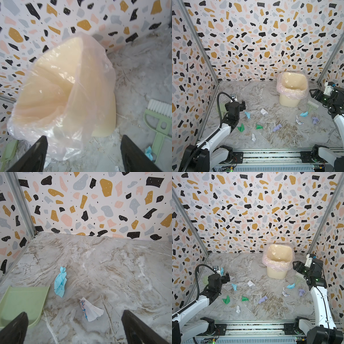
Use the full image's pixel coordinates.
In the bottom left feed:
Estimate how far the pale green dustpan at (22, 302) sits to the left or right of the gripper tips. Roughly is fine.
Answer: Left: 15 centimetres
Estimate how far the blue scrap at (60, 283) sits to the left or right of the gripper tips. Roughly is fine.
Answer: Left: 4 centimetres
Estimate how far the white scrap at (90, 310) sits to the left or right of the gripper tips. Roughly is fine.
Answer: Right: 4 centimetres
Along the line the hand is pointing, how far ahead of the fingertips does the blue scrap at (60, 283) lie? Roughly is fine.
Answer: 18 centimetres
By how much should the gripper move forward to bring its tips level with the white scrap at (90, 310)? Roughly is fine.
Answer: 11 centimetres
